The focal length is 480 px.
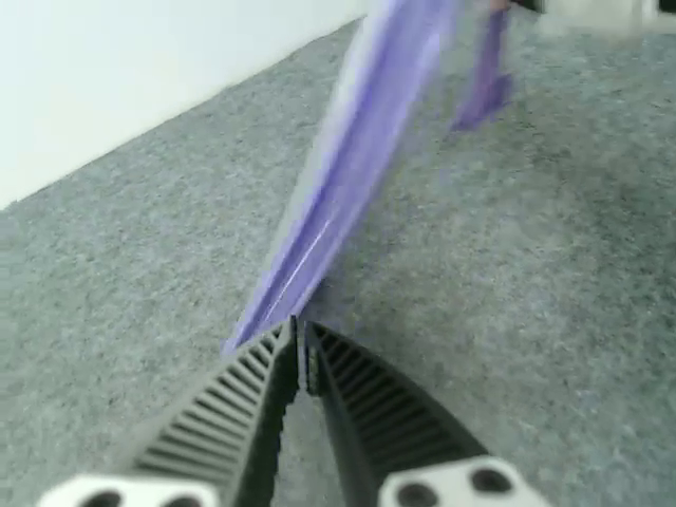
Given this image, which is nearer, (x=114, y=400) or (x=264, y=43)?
(x=114, y=400)

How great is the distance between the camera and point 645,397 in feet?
0.864

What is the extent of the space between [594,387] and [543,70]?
0.948 ft

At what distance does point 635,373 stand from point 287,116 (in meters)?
0.331

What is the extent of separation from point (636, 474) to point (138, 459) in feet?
0.853

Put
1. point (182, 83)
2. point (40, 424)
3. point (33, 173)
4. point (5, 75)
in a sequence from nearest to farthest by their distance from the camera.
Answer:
1. point (40, 424)
2. point (5, 75)
3. point (33, 173)
4. point (182, 83)

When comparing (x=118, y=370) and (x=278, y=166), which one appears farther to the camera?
(x=278, y=166)

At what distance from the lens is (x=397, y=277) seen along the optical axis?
324 mm

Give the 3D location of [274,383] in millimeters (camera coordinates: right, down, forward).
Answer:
(-13, 27, 100)

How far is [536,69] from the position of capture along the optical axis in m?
0.429

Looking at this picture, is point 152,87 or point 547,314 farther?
point 152,87

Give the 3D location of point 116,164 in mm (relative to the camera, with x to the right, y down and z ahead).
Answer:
(-196, -80, 427)

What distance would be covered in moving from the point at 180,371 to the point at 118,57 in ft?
0.877

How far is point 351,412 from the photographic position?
9.4 centimetres

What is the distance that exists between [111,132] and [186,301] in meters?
0.197

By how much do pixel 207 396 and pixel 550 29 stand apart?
0.160 metres

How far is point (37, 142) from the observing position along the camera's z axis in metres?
0.397

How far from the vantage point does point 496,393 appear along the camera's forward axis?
27.4cm

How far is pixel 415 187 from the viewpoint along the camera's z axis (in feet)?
1.207

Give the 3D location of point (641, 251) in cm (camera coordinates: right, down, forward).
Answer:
(20.0, -0.1, 31.4)

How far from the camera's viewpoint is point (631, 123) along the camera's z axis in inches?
14.92

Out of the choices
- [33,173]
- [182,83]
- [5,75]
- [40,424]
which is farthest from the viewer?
[182,83]

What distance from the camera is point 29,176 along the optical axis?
410mm
